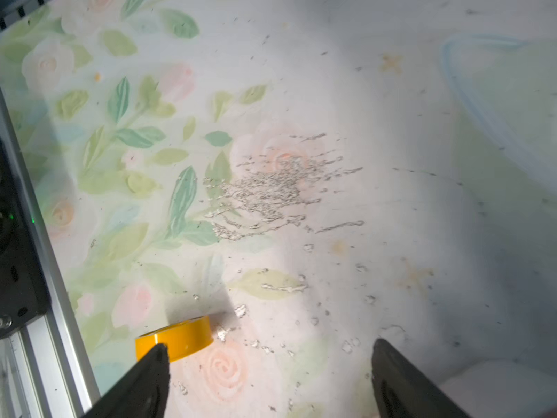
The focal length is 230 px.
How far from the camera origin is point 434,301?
199mm

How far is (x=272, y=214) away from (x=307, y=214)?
0.033m

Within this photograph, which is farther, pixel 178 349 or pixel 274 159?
pixel 274 159

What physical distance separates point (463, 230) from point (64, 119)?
413mm

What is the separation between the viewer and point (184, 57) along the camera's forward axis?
258mm

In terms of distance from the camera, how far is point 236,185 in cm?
22.6

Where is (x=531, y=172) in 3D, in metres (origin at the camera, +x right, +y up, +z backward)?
(0.214, 0.029, -0.215)

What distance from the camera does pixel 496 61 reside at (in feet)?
0.775

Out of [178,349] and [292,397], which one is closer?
[178,349]

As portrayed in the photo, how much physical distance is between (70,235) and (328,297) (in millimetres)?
260

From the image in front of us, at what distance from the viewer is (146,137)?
0.241 m

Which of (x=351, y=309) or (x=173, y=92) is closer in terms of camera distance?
(x=351, y=309)

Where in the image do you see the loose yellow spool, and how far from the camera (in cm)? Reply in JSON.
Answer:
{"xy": [180, 336], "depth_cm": 15.9}

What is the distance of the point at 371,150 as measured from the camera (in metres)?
0.226

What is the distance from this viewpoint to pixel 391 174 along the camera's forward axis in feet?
0.725

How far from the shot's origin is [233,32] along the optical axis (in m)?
0.260

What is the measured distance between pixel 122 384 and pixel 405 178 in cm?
23.4

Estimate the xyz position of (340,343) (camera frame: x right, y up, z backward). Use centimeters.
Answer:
(5.1, -10.5, -19.6)
